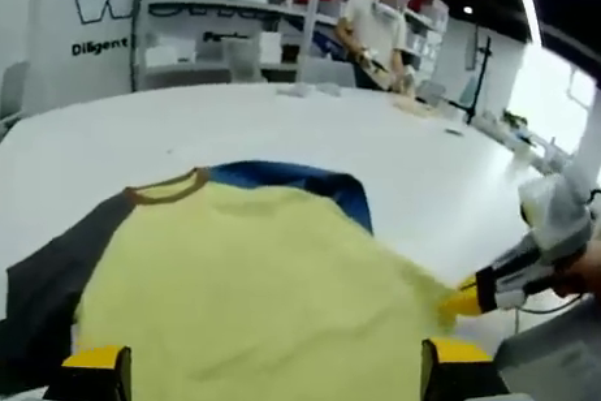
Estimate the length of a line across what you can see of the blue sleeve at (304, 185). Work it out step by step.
Actual size ≈ 22.3 cm
Endpoints: (234, 162), (367, 206)
Apparent size = sqrt((367 - 234)^2 + (206 - 162)^2) = 140 px
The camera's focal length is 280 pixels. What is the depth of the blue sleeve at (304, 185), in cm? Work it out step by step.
Distance = focal length * actual size / apparent size = 280 * 22.3 / 140 = 44.6 cm
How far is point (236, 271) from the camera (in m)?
0.29
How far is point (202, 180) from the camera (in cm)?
41.7
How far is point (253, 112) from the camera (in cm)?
75.0
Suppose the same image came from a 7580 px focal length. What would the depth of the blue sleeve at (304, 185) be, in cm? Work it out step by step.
Distance = focal length * actual size / apparent size = 7580 * 22.3 / 140 = 1207.4 cm
